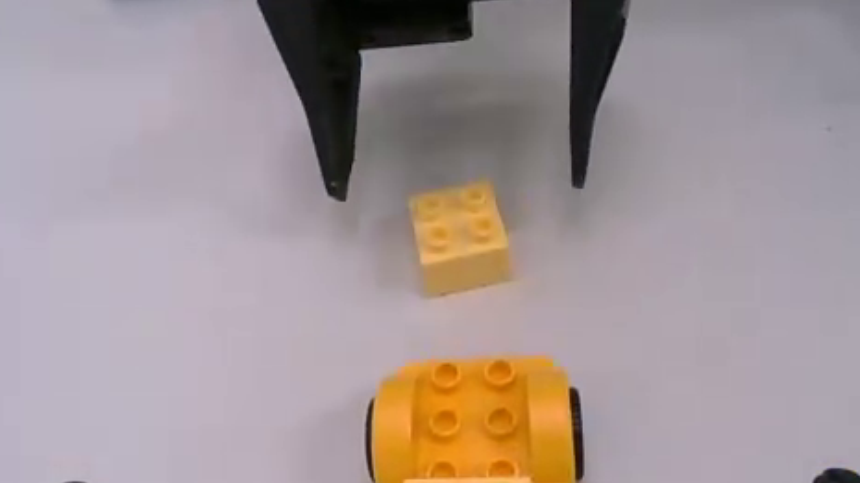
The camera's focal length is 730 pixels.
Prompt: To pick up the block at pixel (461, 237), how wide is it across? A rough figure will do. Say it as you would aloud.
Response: Three centimetres

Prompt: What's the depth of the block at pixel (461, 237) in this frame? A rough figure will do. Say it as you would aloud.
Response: Twenty-six centimetres

